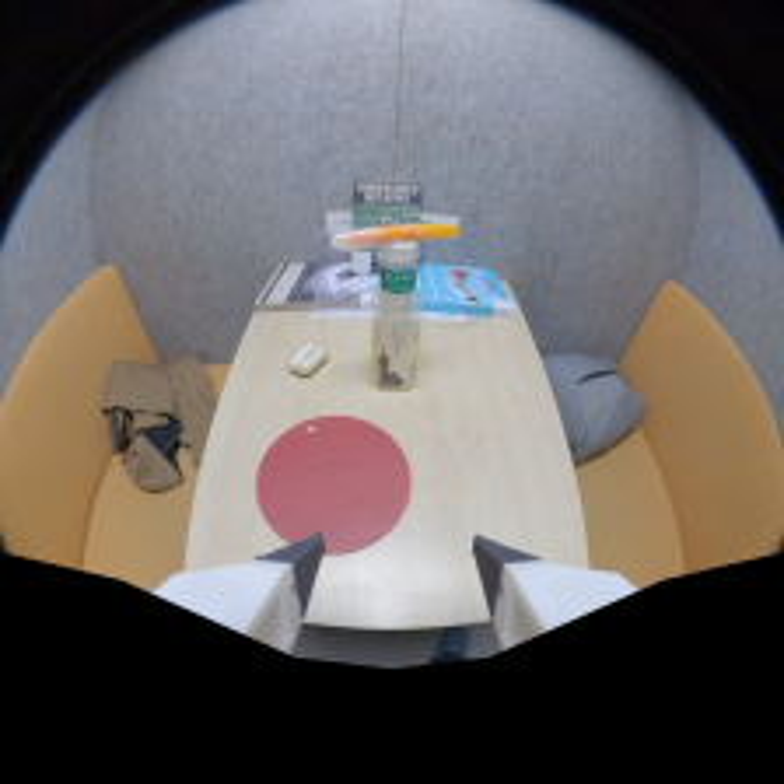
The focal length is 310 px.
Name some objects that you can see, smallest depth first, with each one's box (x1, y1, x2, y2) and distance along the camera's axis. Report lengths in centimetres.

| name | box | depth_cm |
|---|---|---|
| orange marker pen | [332, 224, 458, 252] | 27.5 |
| red round placemat | [256, 416, 410, 556] | 32.9 |
| clear plastic bottle | [371, 242, 420, 392] | 32.9 |
| magazine | [354, 182, 424, 262] | 54.7 |
| blue book | [416, 262, 514, 315] | 59.5 |
| magazine | [256, 259, 514, 315] | 59.6 |
| gray cushion | [542, 354, 648, 466] | 59.7 |

